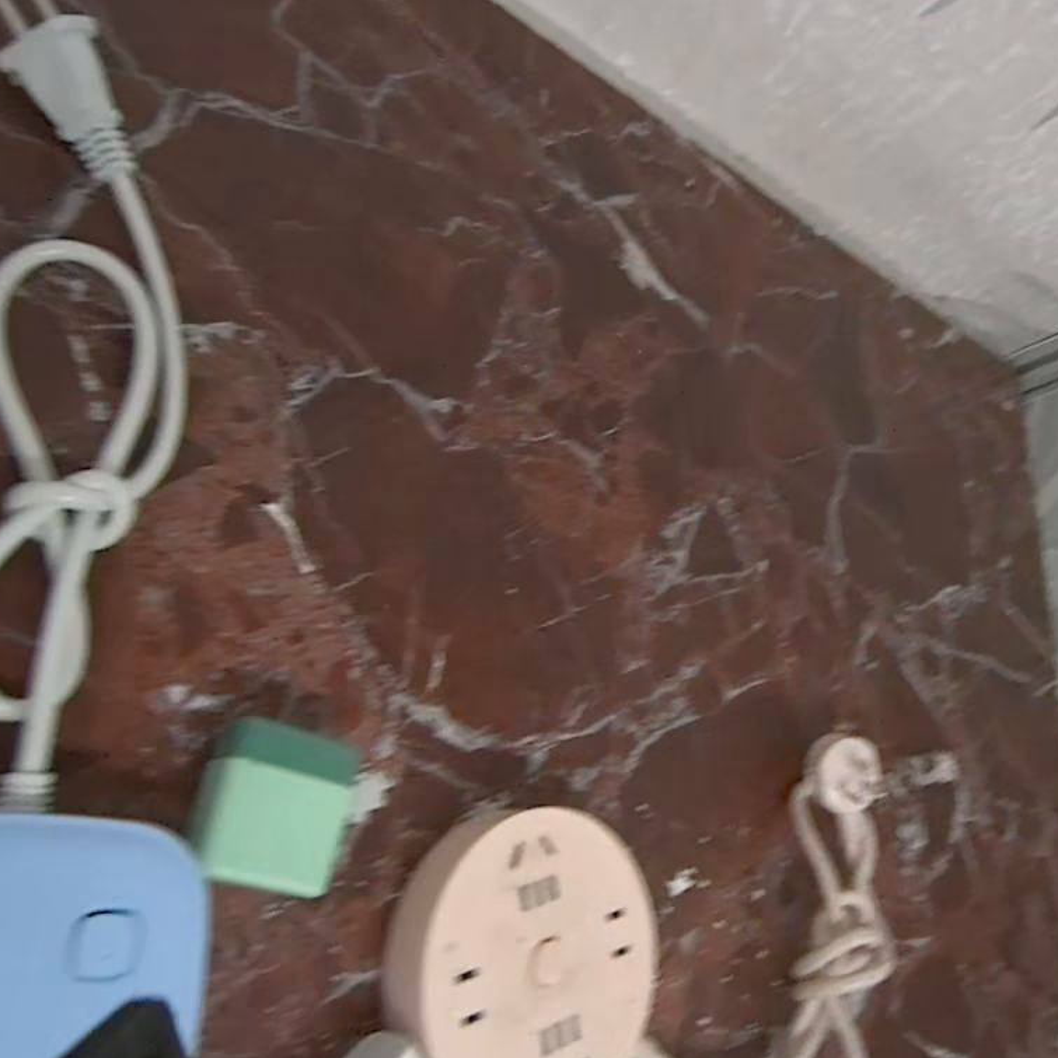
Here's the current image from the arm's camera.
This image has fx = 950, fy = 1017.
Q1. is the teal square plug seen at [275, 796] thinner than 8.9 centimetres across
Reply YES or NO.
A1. YES

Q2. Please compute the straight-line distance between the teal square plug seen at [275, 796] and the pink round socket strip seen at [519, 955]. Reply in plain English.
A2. A string stretched from the teal square plug seen at [275, 796] to the pink round socket strip seen at [519, 955] would measure 10.2 centimetres.

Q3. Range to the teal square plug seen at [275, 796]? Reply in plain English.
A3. The z-distance from the camera to the teal square plug seen at [275, 796] is 29.2 centimetres.

